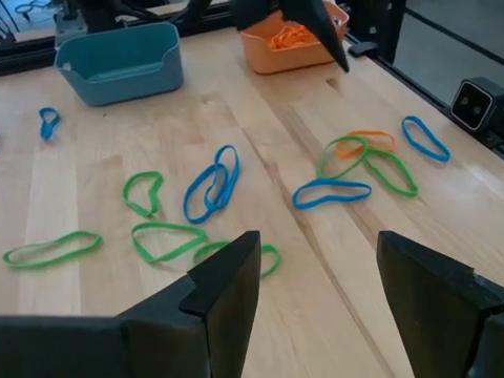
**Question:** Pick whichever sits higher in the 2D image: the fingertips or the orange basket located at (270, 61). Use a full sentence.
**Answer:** In the 2D image, the orange basket located at (270, 61) appears higher than the fingertips.

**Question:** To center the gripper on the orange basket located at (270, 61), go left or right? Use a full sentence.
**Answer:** To grasp the orange basket, the jaws have to slide left.

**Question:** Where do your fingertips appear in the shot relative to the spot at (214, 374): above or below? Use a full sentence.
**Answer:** In the shot, the fingertips are above the spot at (214, 374).

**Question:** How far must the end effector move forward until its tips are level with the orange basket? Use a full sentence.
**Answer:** In the gripper's forward direction, the gap from the tips to the orange basket measures 41.2 centimetres.

